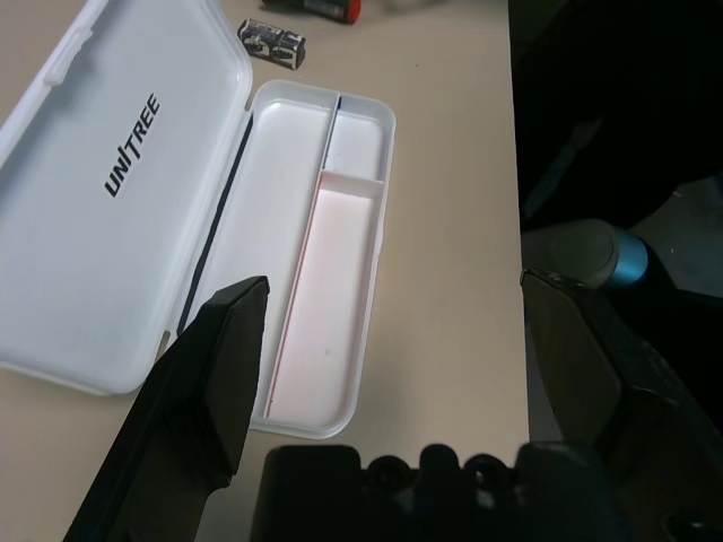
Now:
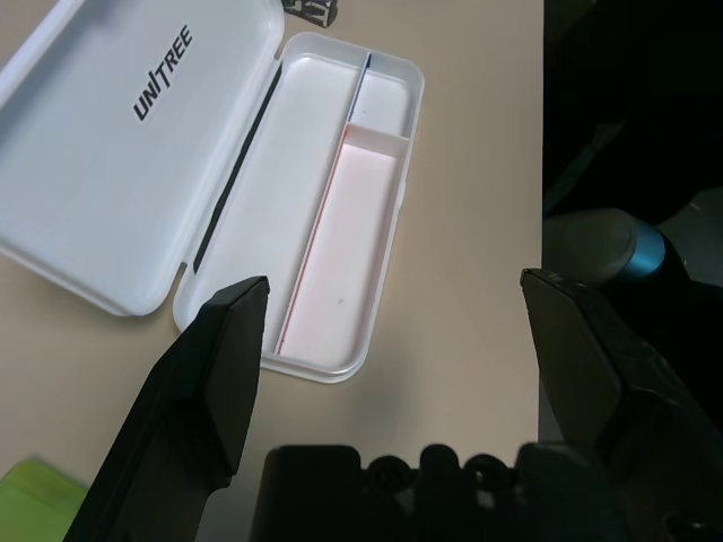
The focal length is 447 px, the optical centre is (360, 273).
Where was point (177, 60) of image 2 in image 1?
[146, 130]
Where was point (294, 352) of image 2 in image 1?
[282, 413]
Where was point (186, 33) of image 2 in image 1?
[154, 101]
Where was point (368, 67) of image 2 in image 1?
[339, 108]
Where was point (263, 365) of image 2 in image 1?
[253, 427]
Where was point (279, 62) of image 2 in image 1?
[250, 113]
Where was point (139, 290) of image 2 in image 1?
[122, 367]
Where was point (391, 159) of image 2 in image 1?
[368, 201]
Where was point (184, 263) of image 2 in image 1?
[167, 332]
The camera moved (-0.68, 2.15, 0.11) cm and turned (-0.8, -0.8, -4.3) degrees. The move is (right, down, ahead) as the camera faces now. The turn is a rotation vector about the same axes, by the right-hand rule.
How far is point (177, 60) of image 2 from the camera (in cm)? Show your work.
Match in image 1: (146, 130)
Lens distortion: small
Corrected for the turn = (146, 130) rotated by (0.8, 0.8, 4.3) degrees = (164, 109)
Parallax in y = 109 - 60 = 49 px
Pixels from centre = 109 - 273 = -164 px
Depth = (focal length * move down - pixels from centre * move ahead) / parallax = (447 * 2.15 - (-164) * 0.11) / 49 = (961.05 - (-18.04)) / 49 = 979.09 / 49 = 20.0 cm
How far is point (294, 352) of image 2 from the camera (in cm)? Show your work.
Match in image 1: (282, 413)
Lens distortion: small
Corrected for the turn = (282, 413) rotated by (0.8, 0.8, 4.3) degrees = (279, 400)
Parallax in y = 400 - 352 = 48 px
Pixels from centre = 400 - 273 = 127 px
Depth = (focal length * move down - pixels from centre * move ahead) / parallax = (447 * 2.15 - 127 * 0.11) / 48 = (961.05 - 13.97) / 48 = 947.08 / 48 = 19.7 cm
